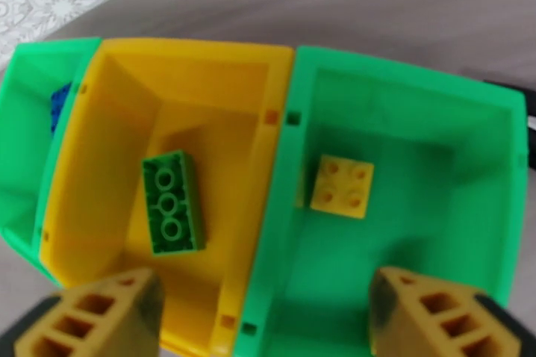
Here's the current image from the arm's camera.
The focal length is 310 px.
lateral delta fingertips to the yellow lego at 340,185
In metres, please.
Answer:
It's 0.038 metres to the right.
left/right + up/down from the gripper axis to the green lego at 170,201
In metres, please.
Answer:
The gripper should go 0.065 metres to the left and 0.040 metres down.
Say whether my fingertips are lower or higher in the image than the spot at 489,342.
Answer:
In the image, the fingertips appear higher than the spot at 489,342.
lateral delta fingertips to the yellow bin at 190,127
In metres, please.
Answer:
It's 0.058 metres to the left.
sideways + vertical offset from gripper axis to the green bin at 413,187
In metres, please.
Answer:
To line the gripper up with the green bin at 413,187 in its own frame, it should move 0.090 metres to the right and 0.029 metres down.
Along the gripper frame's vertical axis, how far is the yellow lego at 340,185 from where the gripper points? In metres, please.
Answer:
Move 0.021 metres down.
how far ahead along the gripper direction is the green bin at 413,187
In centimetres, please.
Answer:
About 8.8 centimetres.
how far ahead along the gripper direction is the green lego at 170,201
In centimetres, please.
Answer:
About 9.0 centimetres along the axis.
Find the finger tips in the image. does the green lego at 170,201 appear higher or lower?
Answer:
The green lego at 170,201 is higher in the image.
